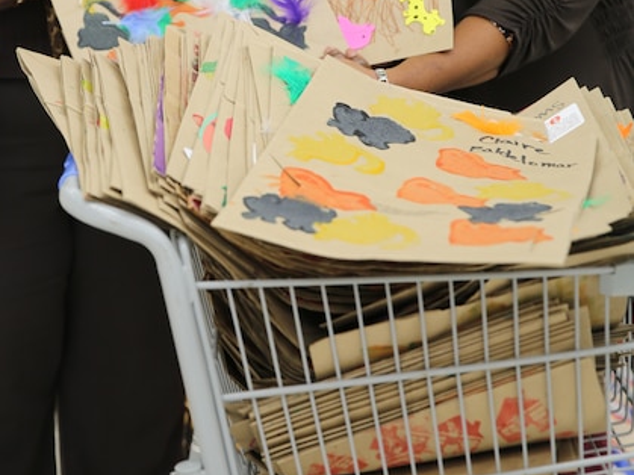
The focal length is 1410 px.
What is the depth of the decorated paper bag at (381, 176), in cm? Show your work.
Edges: (265, 147), (574, 234)
Real size ~ 31.1 cm
Size in pixels = sqrt((574 - 265)**2 + (234 - 147)**2) = 321 px
Distance from the camera = focal length * real size / size in pixels = 1410 * 31.1 / 321 = 136.6 cm
